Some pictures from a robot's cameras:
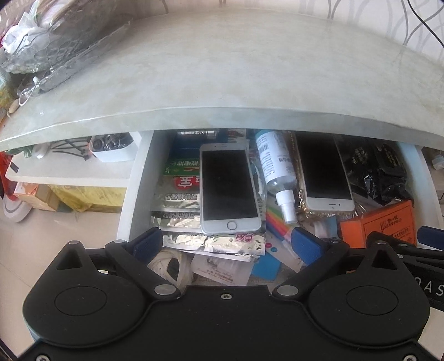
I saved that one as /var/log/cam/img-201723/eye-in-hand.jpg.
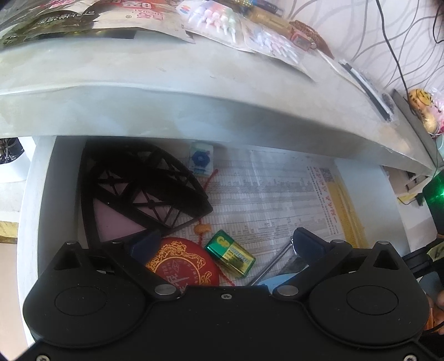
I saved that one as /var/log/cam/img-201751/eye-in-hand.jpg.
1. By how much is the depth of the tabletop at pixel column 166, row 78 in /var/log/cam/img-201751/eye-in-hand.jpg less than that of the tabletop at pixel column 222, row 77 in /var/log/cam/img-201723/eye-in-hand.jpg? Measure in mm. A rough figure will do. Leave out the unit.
126
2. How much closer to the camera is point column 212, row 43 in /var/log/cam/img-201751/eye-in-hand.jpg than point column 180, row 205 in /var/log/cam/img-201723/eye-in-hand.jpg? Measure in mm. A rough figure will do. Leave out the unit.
130
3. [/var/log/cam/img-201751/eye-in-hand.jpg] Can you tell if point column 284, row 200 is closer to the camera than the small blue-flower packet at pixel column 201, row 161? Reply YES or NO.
NO.
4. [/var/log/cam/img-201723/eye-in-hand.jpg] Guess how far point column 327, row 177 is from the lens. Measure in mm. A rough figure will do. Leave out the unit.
241
